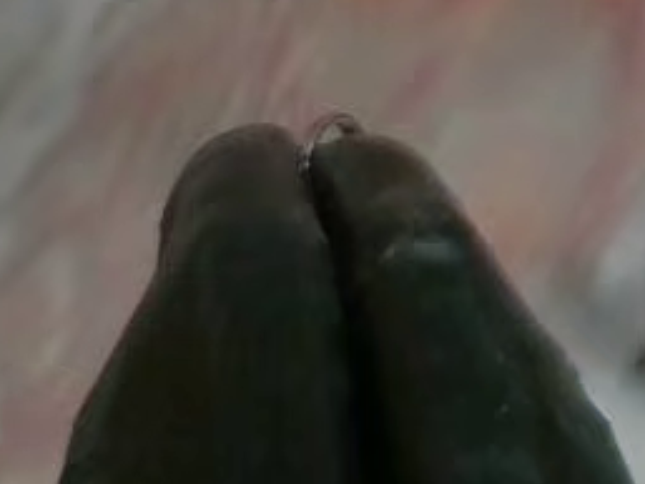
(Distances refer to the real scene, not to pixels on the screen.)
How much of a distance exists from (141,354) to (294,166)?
0.026 meters

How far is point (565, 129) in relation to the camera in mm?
382

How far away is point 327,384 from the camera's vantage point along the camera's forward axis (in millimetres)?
63

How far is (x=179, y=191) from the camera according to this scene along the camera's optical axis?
8.8 centimetres

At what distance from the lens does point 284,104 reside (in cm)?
24.5

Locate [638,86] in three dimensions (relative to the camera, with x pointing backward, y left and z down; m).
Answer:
(-0.382, -0.117, -0.059)

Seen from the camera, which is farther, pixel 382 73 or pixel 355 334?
pixel 382 73

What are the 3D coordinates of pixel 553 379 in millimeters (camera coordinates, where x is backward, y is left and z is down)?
(-64, -14, 8)

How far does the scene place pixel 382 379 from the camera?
64 mm

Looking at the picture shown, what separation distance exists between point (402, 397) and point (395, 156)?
28 mm

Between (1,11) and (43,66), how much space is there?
2.1 cm

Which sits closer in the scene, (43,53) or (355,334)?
(355,334)

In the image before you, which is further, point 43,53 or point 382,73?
point 382,73

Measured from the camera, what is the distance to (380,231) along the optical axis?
7.2 centimetres

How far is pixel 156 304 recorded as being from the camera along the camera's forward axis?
0.224 ft

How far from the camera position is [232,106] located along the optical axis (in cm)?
23.4

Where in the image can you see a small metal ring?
[335,131]
